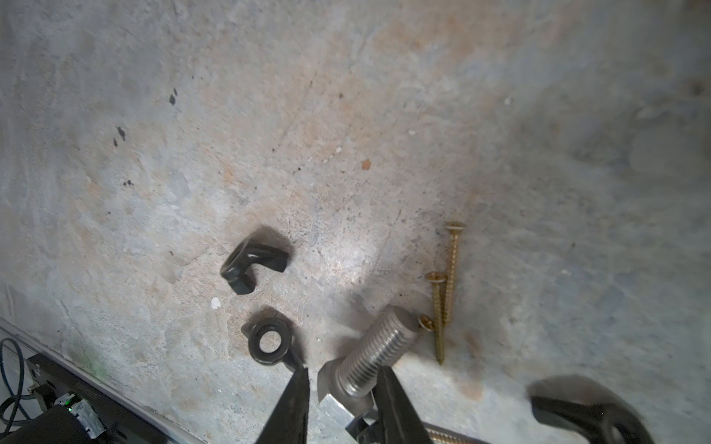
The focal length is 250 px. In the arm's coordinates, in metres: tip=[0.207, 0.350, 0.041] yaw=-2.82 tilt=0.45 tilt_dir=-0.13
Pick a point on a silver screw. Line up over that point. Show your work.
Silver screw: pixel (378, 343)
Spot straight below the gripper: (350, 361)
Gap right in the image ≈ 0.011 m
Gap up in the image ≈ 0.010 m
Image right, in the arm's axes = (cos(yaw), sin(yaw)) = (cos(-2.82), sin(-2.82)) = (-0.949, -0.316)
Image up, in the arm's axes = (-sin(yaw), cos(yaw)) = (0.316, -0.949)
Move = gap right × image right + gap up × image up = 0.011 × (-0.949, -0.316) + 0.010 × (0.316, -0.949) = (-0.007, -0.013) m
New position = tip + move = (0.207, 0.350) + (-0.007, -0.013) = (0.200, 0.337) m
Length of the move = √((-0.007)² + (-0.013)²) = 0.015 m
Lined up before the move (within 0.02 m)? 0.015 < 0.02, so yes
